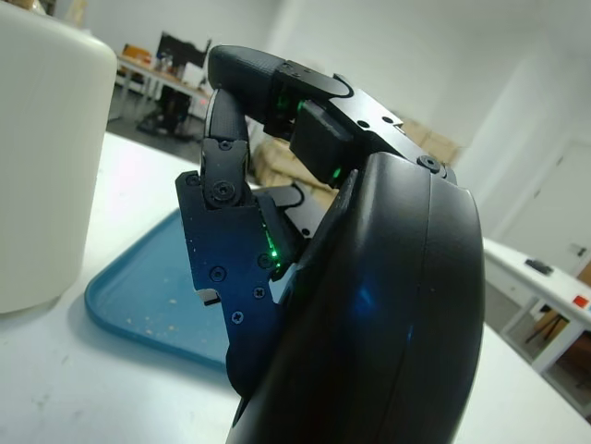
In this image, the depth of point (321,377) is roughly 5.3 centimetres.
Relative to the camera, point (271,325) sits at a depth of 7.1 centimetres.
Relative to the camera, point (371,398) sits at a depth of 5.0 centimetres.
The photo places point (269,333) at a depth of 7.0 centimetres.
The camera sees point (379,364) at a depth of 5.1 centimetres.
